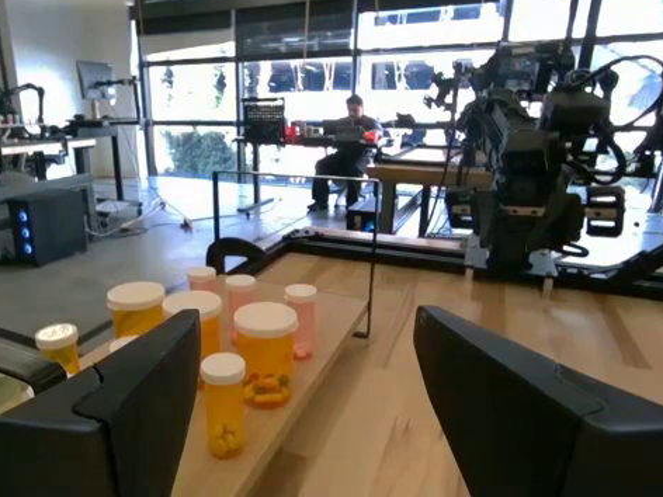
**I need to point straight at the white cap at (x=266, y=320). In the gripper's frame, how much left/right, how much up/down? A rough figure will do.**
Shift 1 centimetre to the left and 10 centimetres down.

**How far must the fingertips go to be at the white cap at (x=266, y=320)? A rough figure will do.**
22 centimetres, roughly.

